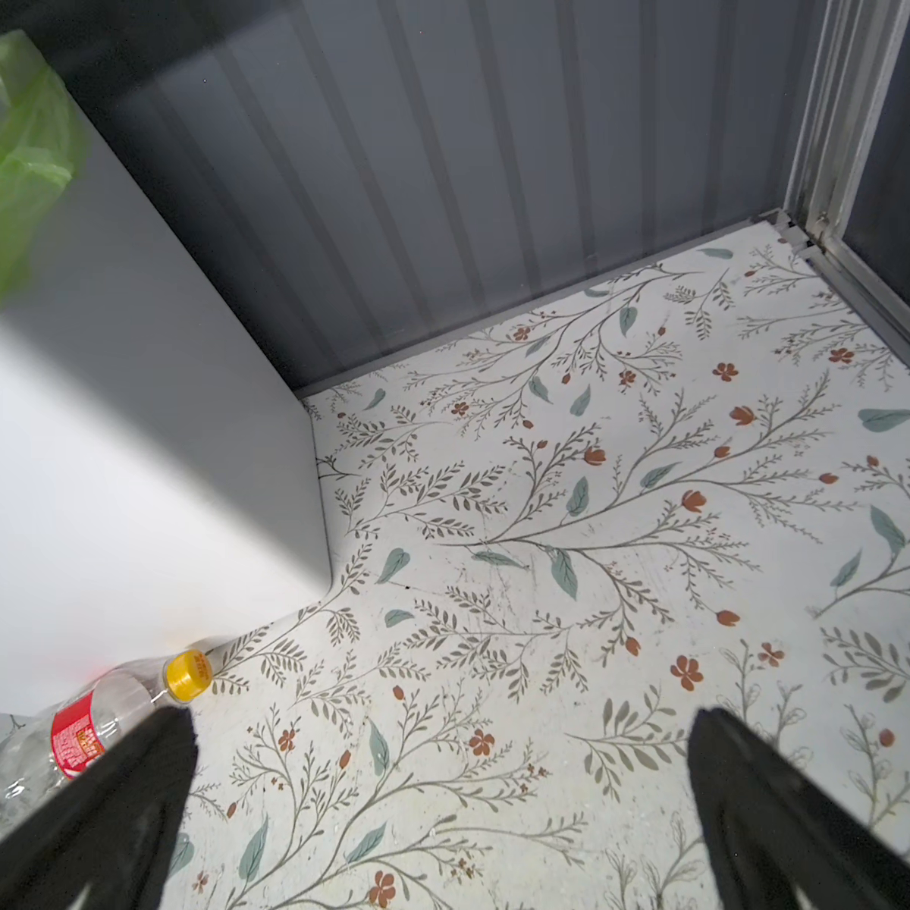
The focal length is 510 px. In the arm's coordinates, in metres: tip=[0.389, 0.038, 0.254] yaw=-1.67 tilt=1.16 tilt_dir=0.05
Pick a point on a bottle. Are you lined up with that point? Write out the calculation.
Bottle: at (67, 737)
Going straight down, the gripper lands at: (579, 826)
Gap right in the image ≈ -0.322 m
Gap up in the image ≈ 0.050 m
Image right, in the arm's axes = (cos(yaw), sin(yaw)) = (cos(-1.67), sin(-1.67)) = (-0.099, -0.995)
Image up, in the arm's axes = (-sin(yaw), cos(yaw)) = (0.995, -0.099)
Move = gap right · image right + gap up · image up = -0.322 · (-0.099, -0.995) + 0.050 · (0.995, -0.099) = (0.082, 0.315) m
Target = tip + move = (0.389, 0.038) + (0.082, 0.315) = (0.471, 0.353) m
Distance to move = √(0.082² + 0.315²) = 0.325 m
Lined up (within 0.02 m)? 0.325 ≥ 0.02, so no
